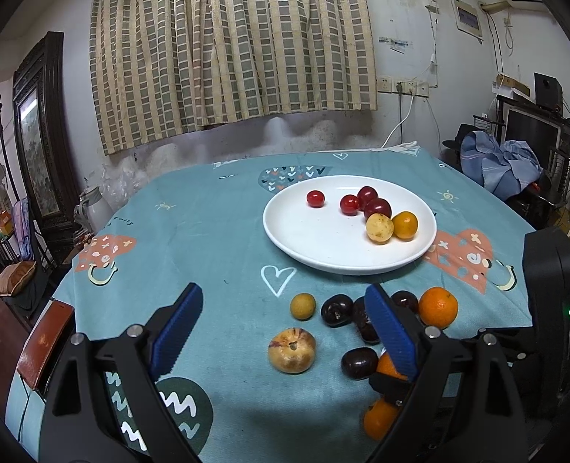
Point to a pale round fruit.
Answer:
(290, 349)

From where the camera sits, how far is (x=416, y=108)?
967 millimetres

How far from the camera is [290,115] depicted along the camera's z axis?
1.002 meters

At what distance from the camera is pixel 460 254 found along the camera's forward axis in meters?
0.245

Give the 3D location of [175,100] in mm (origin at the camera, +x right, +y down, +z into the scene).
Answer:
(-486, -579, 804)

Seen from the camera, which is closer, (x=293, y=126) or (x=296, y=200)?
(x=296, y=200)

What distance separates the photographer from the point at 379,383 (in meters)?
0.125

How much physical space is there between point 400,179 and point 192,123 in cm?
85.1

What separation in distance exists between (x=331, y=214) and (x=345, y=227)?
0.132ft

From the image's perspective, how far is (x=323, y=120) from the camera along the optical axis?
1022mm

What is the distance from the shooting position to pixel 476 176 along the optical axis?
2.493ft

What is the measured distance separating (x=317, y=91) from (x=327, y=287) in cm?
96.0

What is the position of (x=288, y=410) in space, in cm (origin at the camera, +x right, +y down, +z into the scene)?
(0.3, 14.2, 13.9)

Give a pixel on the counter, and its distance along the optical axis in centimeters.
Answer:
[209,227], 36.8 centimeters

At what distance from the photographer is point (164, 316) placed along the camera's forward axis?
78 millimetres

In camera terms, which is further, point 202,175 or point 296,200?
point 202,175

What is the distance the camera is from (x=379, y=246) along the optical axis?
0.287 meters

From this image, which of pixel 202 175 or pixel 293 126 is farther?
pixel 293 126

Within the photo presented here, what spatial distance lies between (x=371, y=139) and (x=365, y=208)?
3.094ft
